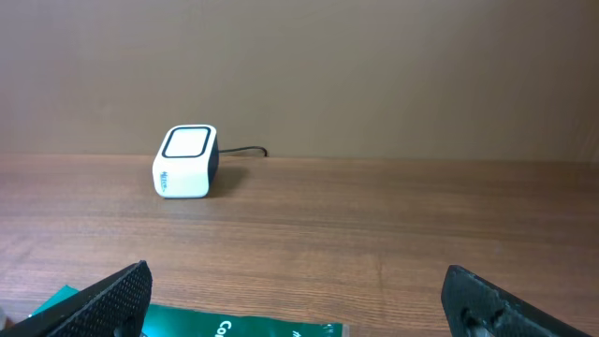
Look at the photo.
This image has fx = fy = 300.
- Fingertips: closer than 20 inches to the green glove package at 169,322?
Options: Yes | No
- Yes
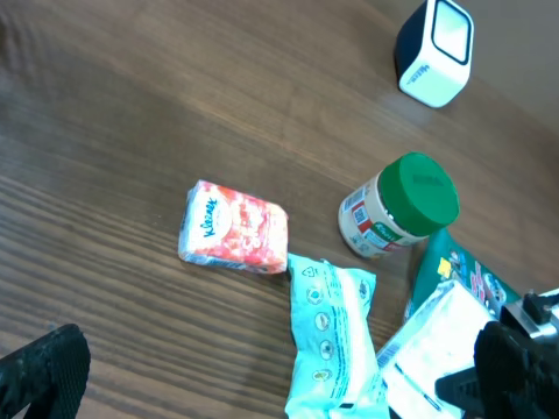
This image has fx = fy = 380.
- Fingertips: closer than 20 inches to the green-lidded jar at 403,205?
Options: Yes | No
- Yes
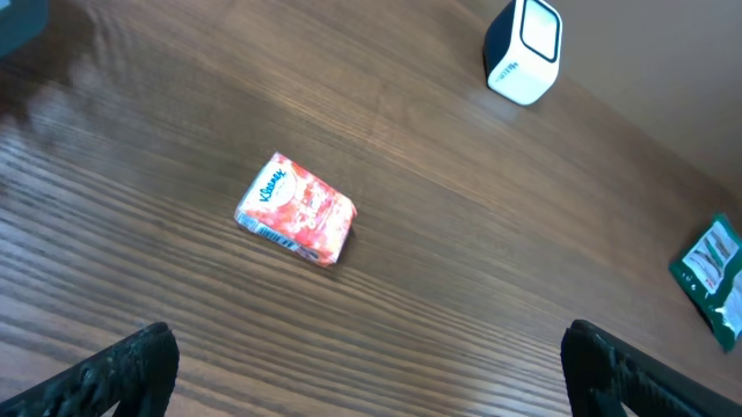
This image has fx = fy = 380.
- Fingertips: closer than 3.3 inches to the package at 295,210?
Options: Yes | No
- No
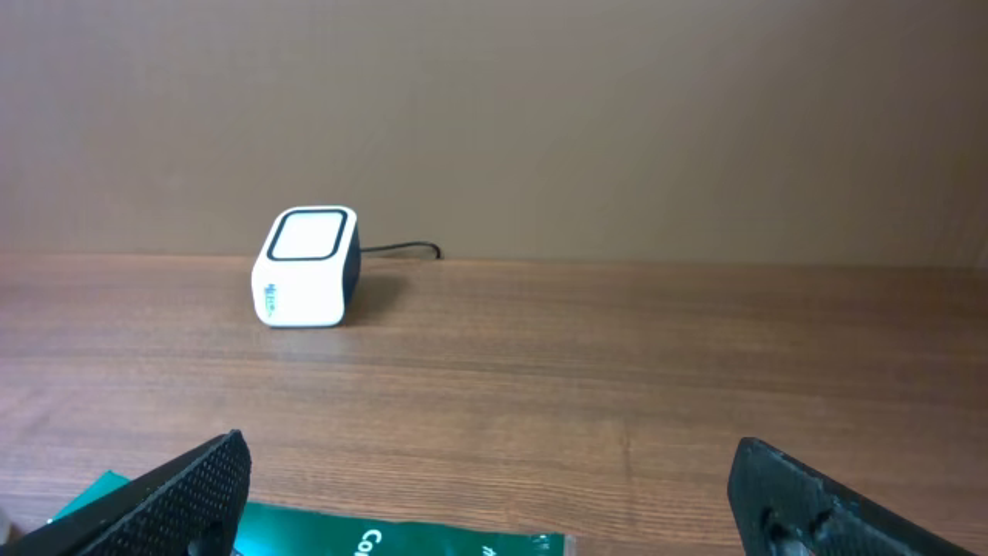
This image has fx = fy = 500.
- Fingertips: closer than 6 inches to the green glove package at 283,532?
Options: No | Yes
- No
